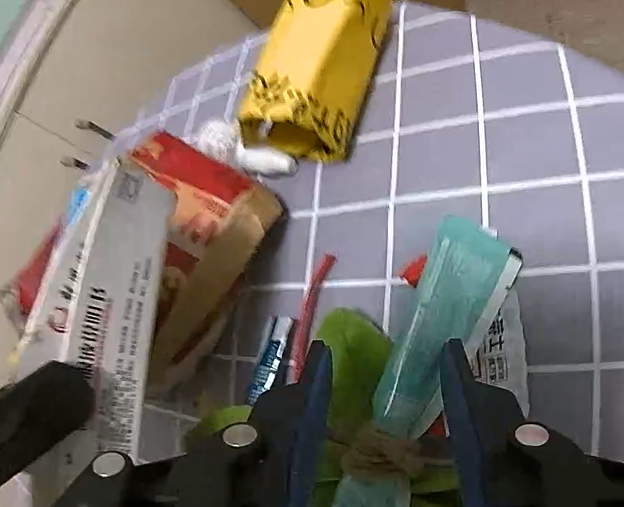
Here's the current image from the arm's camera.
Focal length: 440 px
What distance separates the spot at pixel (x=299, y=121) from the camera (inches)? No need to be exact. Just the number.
6
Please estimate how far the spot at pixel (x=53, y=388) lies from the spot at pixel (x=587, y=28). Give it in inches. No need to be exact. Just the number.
47
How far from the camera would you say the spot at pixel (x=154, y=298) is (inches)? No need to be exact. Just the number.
5
